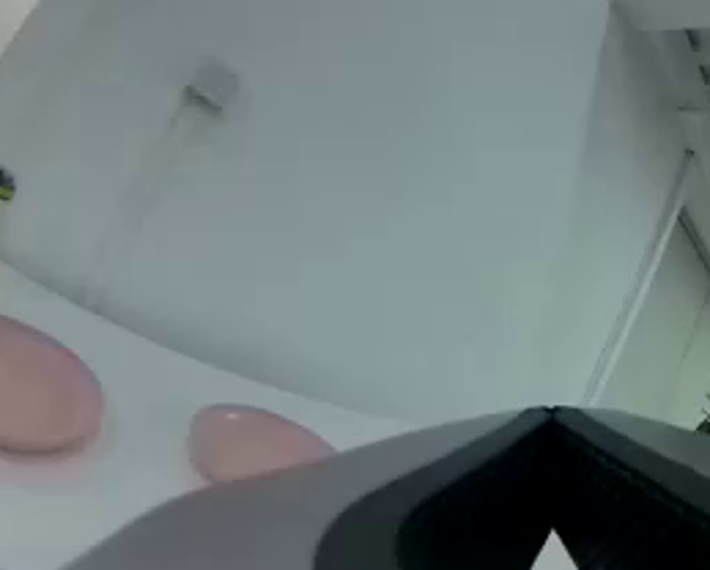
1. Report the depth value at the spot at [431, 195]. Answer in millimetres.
1116 millimetres
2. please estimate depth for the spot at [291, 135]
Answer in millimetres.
933 millimetres
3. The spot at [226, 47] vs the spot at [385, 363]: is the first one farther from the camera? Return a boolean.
false
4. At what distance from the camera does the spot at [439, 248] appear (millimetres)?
1181 millimetres
